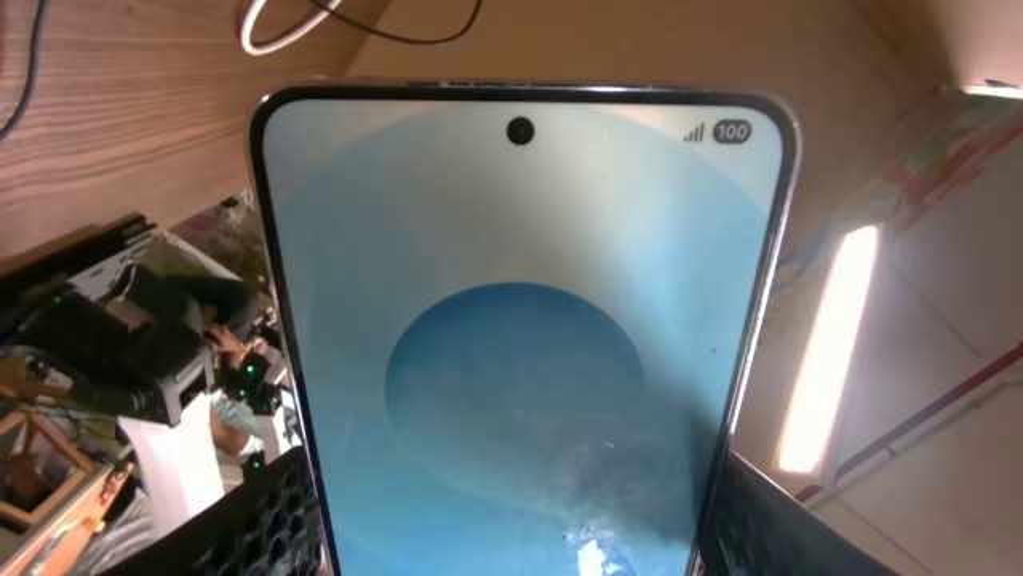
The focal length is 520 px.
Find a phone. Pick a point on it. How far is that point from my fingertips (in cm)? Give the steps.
Where the fingertips would meet: at (507, 473), depth ~ 9.5 cm
Phone: at (523, 231), depth ~ 7.4 cm
Forward = object depth - fingertip depth = 7.4 - 9.5 = -2.1 cm
Right of the fingertips ~ 0.3 cm
Down from the fingertips ~ -4.2 cm
Distance = sqrt(forward**2 + right**2 + down**2) = sqrt((-2.1)**2 + 0.3**2 + (-4.2)**2) = 4.7 cm
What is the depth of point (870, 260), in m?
1.948
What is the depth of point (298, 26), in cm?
56.5
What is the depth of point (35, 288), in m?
0.435
